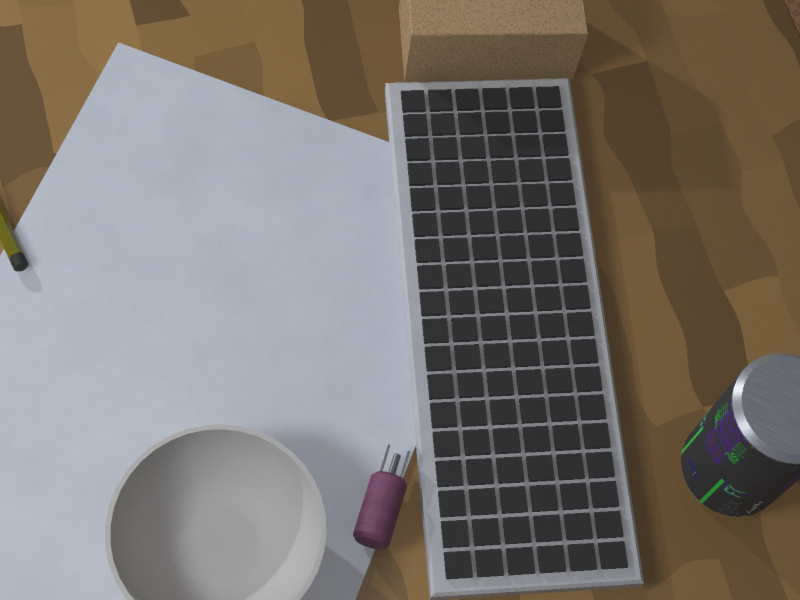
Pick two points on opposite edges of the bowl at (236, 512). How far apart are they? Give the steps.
Physical size ≈ 12.4 cm
Edge pixels: (108, 512), (324, 512)
Size in the image = 324 - 108 = 216 px
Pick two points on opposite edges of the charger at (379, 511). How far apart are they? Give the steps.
Physical size ≈ 6.2 cm
Edge pixels: (369, 546), (397, 453)
Size in the image = sqrt((397 - 369)^2 + (546 - 453)^2) = 97 px
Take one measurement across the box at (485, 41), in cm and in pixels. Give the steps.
Physical size ≈ 12.6 cm
Edge pixels: (401, 41), (585, 41)
Size in the image = 585 - 401 = 184 px
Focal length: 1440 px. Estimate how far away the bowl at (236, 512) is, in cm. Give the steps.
Distance = focal length * physical size / size in the image = 1440 * 12.4 / 216 = 82.7 cm
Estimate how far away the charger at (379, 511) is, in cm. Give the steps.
Distance = focal length * physical size / size in the image = 1440 * 6.2 / 97 = 92.0 cm
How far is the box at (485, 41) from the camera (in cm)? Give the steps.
Distance = focal length * physical size / size in the image = 1440 * 12.6 / 184 = 98.6 cm
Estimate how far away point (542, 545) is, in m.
0.873
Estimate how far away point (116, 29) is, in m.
1.012
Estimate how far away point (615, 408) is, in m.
0.912
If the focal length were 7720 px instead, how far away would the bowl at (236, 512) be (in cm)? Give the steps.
Distance = focal length * physical size / size in the image = 7720 * 12.4 / 216 = 443.2 cm
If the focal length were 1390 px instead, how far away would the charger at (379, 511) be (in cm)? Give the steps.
Distance = focal length * physical size / size in the image = 1390 * 6.2 / 97 = 88.8 cm
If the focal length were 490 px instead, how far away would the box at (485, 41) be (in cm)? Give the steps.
Distance = focal length * physical size / size in the image = 490 * 12.6 / 184 = 33.6 cm
